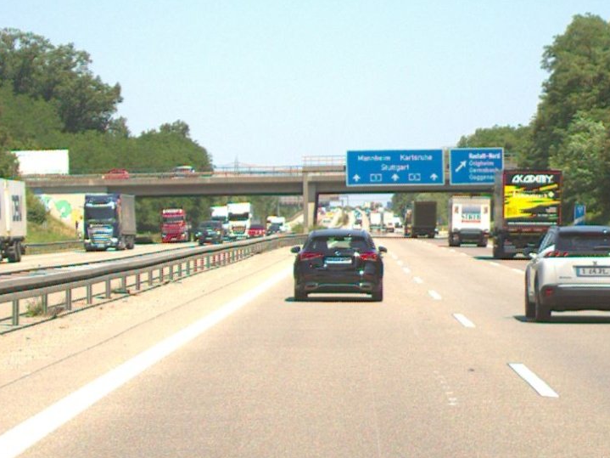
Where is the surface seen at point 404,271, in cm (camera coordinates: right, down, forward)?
(189, 81, 5529)

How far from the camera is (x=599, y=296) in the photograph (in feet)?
145

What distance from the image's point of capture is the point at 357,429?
21427 mm

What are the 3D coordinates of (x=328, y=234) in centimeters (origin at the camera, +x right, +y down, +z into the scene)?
(45, 12, 5546)

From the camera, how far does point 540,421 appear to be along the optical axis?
2251cm

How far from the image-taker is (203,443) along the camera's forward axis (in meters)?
19.8

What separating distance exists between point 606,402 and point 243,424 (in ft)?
14.7

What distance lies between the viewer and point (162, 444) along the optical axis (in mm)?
19749

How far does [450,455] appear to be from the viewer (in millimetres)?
19062

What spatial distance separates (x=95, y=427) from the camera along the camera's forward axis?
70.3 ft

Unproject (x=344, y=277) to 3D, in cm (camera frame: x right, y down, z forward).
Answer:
(77, 92, 5561)

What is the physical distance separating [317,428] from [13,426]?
88.0 inches

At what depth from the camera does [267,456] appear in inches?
747

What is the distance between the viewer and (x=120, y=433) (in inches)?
812
